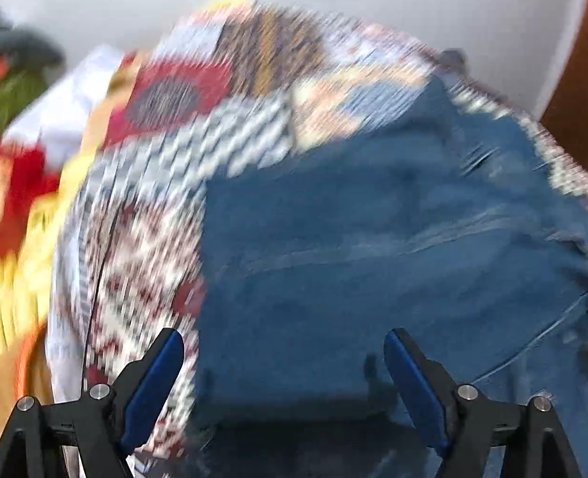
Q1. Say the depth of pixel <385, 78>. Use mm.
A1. ~307 mm.

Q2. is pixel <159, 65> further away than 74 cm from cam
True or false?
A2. False.

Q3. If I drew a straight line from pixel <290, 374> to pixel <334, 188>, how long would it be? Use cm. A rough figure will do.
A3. ~13 cm.

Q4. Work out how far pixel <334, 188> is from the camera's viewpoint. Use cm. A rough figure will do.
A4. ~21 cm.

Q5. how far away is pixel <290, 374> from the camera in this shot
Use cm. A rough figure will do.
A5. ~15 cm.

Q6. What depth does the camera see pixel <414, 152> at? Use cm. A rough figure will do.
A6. ~22 cm.

